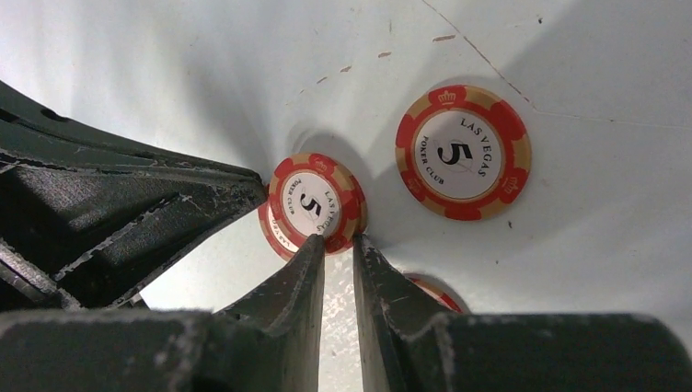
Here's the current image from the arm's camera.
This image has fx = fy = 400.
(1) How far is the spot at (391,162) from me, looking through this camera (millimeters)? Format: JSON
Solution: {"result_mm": 131}
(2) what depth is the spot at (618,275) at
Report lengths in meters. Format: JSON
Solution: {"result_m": 0.101}
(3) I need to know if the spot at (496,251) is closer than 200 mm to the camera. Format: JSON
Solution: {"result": true}
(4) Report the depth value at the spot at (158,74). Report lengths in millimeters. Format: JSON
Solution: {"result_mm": 197}
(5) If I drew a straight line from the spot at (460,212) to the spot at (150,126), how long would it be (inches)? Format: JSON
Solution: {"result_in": 7.1}
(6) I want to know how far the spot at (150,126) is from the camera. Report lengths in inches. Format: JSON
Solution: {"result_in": 8.6}
